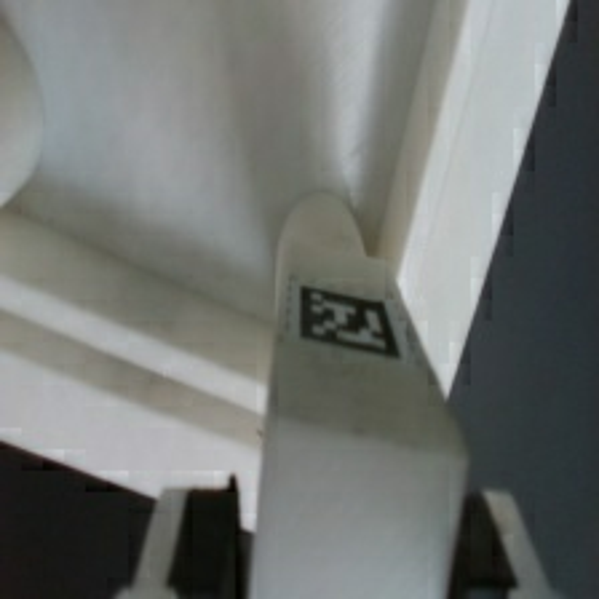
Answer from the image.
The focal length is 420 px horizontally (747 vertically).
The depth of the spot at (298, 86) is 5.7 in.
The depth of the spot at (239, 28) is 5.5 in.
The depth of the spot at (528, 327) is 6.9 in.
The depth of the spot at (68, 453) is 5.6 in.
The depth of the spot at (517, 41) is 4.6 in.
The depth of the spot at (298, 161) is 5.9 in.
